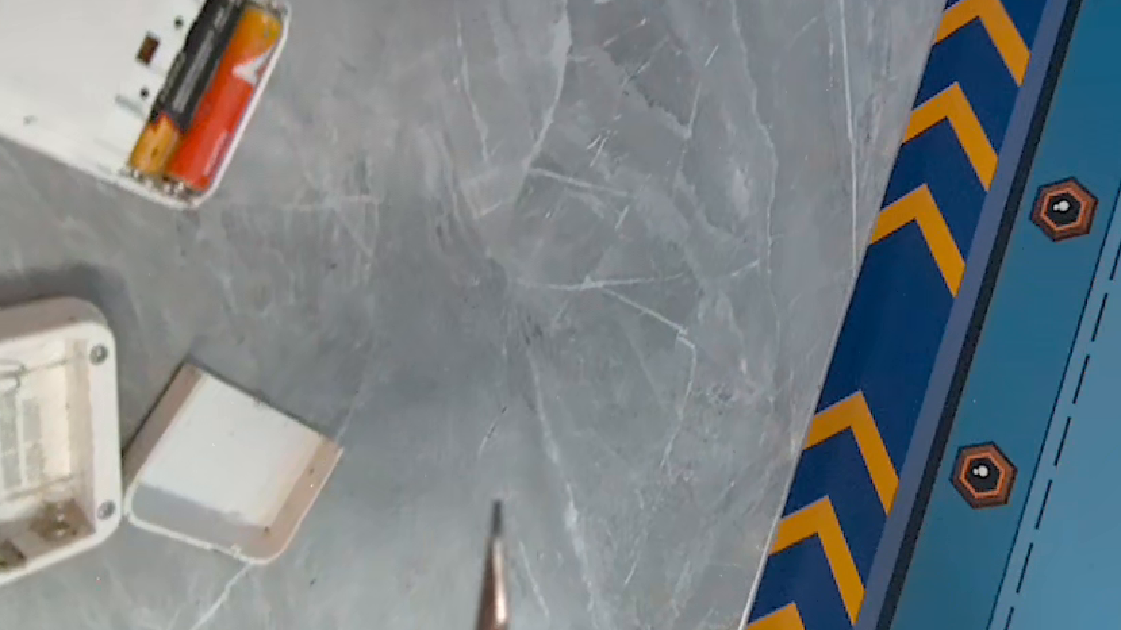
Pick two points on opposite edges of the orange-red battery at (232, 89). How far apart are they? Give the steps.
Actual size: about 4.3 cm
Opposite edges: (184, 185), (271, 13)
Size in the image = sqrt((271 - 184)^2 + (185 - 13)^2) = 193 px
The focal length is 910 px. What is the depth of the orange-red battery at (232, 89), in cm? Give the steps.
Depth = focal length * actual size / size in the image = 910 * 4.3 / 193 = 20.3 cm
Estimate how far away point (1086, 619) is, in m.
0.63
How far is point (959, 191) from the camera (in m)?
0.73
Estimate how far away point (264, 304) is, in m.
0.25
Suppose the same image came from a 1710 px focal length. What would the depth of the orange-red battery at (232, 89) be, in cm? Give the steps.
Depth = focal length * actual size / size in the image = 1710 * 4.3 / 193 = 38.1 cm
